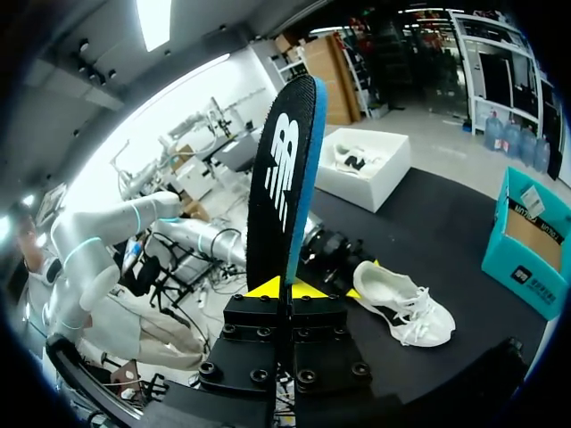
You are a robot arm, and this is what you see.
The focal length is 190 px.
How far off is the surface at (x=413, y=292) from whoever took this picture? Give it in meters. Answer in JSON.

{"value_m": 0.30}

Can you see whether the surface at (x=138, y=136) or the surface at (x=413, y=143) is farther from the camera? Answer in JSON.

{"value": "surface at (x=138, y=136)"}

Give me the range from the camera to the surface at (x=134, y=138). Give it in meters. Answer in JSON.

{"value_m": 3.06}

